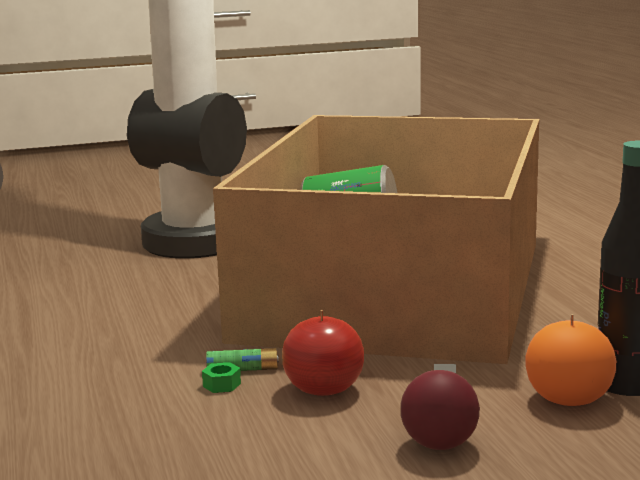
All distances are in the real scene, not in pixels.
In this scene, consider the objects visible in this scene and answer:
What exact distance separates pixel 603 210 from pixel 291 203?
678mm

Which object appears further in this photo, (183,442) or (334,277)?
(334,277)

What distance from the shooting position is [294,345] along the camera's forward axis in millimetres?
1019

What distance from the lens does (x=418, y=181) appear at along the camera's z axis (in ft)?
4.849

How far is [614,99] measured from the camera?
2.483 m

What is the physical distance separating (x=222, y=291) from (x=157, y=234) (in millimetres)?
331

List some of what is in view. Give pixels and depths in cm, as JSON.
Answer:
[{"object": "battery", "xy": [246, 358], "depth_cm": 109.4}, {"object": "ball", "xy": [440, 409], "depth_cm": 90.0}]

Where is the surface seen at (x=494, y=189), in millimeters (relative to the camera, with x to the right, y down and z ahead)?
(229, -66, 1455)

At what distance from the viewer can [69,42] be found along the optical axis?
6.798 ft

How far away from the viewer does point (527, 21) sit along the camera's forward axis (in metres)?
4.054

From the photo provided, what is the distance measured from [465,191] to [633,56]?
184.6cm

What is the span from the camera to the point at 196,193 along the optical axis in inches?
57.66

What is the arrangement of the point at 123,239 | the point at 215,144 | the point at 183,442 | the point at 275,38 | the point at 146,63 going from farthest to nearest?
the point at 146,63, the point at 275,38, the point at 123,239, the point at 215,144, the point at 183,442

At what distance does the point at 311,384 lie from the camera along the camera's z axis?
3.332 ft

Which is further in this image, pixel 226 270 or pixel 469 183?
pixel 469 183

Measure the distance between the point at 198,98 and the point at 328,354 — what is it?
54.0 centimetres

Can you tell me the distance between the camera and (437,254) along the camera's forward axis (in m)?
1.086

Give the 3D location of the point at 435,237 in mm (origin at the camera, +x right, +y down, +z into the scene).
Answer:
(113, -2, 1081)
